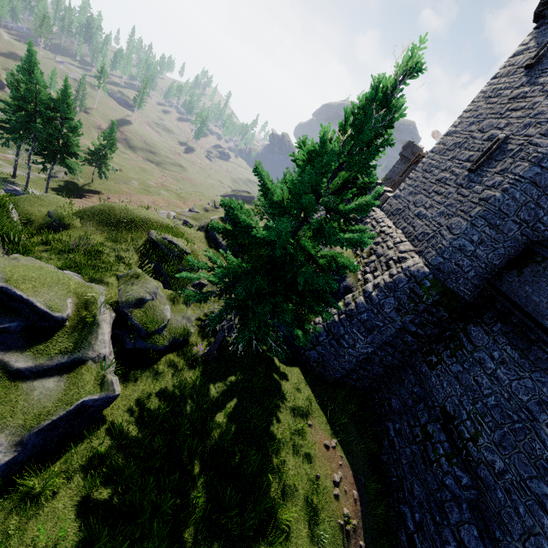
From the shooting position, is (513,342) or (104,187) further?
(104,187)

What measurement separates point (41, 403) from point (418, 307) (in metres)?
15.0

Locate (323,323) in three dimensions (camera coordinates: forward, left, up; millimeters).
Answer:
(15352, -2758, -2758)

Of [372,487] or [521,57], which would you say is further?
[521,57]

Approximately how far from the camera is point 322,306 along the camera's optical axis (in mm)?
8711

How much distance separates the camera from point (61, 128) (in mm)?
28641

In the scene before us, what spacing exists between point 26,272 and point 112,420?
5430 millimetres

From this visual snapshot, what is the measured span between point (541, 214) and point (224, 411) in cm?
1579

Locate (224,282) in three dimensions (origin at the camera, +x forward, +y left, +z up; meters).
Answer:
(9.90, 1.78, -0.29)

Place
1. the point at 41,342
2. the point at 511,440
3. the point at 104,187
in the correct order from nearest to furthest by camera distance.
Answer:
the point at 41,342 < the point at 511,440 < the point at 104,187

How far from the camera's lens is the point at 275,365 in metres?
14.2

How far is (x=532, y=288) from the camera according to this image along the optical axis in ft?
39.0

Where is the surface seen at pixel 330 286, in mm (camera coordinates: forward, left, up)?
(7855, -1608, -356)

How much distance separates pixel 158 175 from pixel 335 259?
74.1 metres

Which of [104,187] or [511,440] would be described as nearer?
[511,440]

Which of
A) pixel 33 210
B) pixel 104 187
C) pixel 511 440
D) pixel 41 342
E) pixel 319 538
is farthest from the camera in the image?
pixel 104 187

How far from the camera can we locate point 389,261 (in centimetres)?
1577

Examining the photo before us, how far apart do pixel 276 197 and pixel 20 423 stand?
897 centimetres

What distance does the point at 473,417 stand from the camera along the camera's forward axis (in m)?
12.1

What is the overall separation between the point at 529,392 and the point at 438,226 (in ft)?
27.1

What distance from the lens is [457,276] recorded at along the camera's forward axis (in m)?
13.8

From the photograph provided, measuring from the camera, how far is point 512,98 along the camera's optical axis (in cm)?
1461

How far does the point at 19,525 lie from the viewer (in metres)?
6.17
